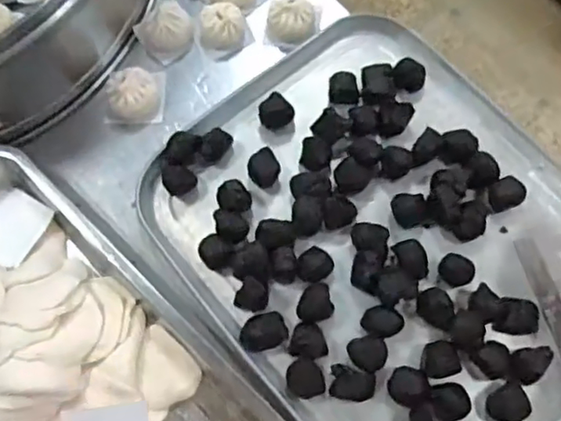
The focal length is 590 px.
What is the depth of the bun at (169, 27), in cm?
65.6
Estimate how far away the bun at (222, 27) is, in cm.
65.7
